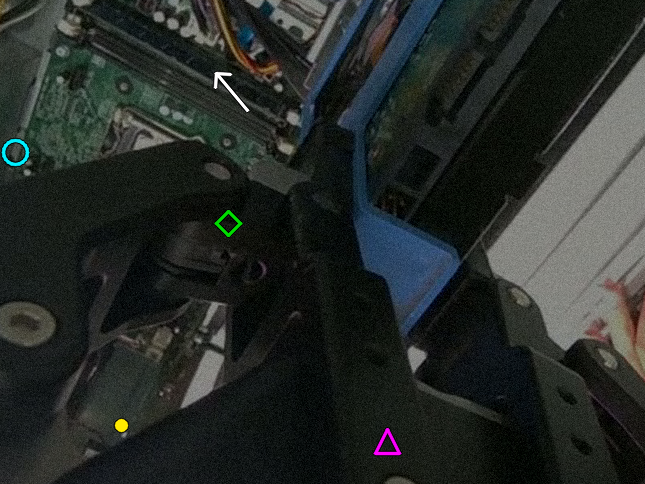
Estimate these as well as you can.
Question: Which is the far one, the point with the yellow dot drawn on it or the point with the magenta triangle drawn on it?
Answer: the point with the yellow dot drawn on it

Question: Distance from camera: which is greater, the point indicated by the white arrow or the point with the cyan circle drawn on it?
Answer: the point with the cyan circle drawn on it

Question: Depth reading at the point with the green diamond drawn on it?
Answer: ~4.5 inches

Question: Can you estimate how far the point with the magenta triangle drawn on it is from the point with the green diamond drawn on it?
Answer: ~2.2 inches

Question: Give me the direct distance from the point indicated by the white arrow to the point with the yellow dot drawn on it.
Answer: ~9.1 inches

